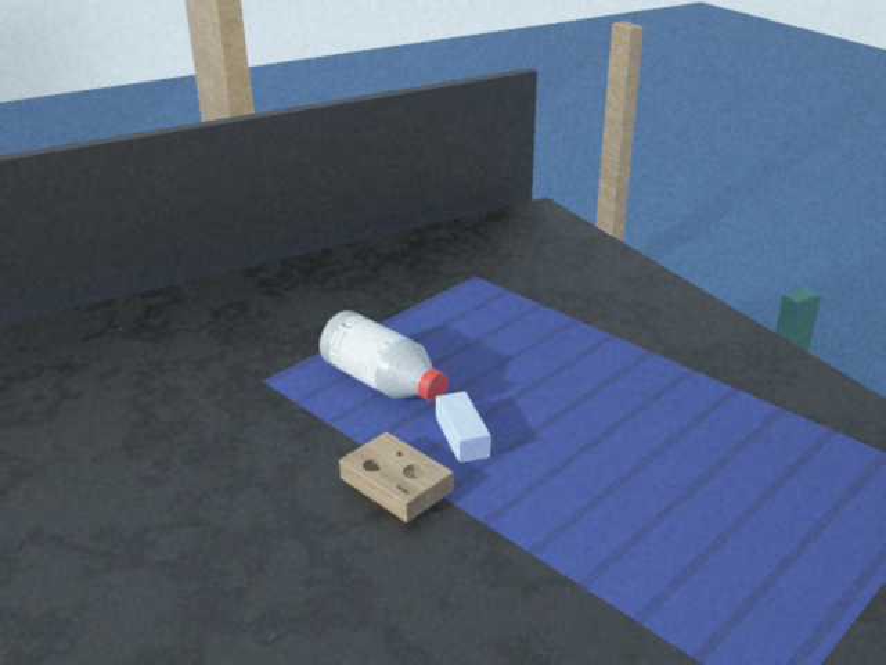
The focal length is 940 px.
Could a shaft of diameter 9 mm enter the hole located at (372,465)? Yes.
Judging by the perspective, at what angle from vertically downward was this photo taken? 59°.
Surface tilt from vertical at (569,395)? 90°.
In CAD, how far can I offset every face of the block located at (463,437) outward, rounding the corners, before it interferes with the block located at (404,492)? 30 mm.
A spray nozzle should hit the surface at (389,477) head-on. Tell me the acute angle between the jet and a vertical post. 0°.
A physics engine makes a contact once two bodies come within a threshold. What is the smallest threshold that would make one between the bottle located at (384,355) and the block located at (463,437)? 6 mm.
